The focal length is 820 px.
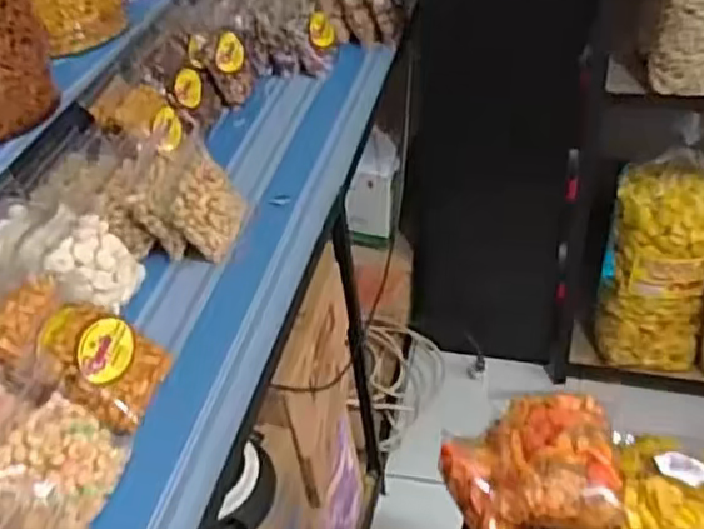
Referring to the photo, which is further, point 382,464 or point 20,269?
point 382,464

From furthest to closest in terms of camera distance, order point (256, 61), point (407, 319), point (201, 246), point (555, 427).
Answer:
point (407, 319)
point (256, 61)
point (201, 246)
point (555, 427)

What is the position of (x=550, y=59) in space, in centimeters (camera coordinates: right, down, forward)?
(40.8, -42.0, 169.0)

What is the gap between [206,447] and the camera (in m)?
0.915

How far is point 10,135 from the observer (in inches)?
48.39

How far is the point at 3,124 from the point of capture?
1.213m

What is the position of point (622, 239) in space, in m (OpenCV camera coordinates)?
(0.590, -0.055, 1.781)

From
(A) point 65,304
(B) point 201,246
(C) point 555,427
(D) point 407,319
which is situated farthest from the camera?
(D) point 407,319

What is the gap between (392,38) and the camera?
5.629 feet

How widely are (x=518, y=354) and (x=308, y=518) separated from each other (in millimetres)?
938

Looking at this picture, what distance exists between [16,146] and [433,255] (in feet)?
3.420

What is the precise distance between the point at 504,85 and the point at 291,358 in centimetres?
92.1

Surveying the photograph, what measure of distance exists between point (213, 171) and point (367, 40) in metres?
0.639

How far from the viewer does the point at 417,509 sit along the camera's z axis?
5.935 ft

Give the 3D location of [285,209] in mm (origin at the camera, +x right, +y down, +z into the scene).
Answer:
(-102, -84, 1272)

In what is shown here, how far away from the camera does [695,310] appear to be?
1.817 meters

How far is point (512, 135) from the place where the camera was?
5.925 ft

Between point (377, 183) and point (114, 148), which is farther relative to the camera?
point (377, 183)

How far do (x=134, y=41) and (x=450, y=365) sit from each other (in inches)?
40.59

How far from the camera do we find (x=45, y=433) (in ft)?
2.700

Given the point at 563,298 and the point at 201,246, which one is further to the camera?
the point at 563,298

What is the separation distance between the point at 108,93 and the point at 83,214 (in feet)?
0.889

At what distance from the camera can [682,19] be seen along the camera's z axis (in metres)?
1.372
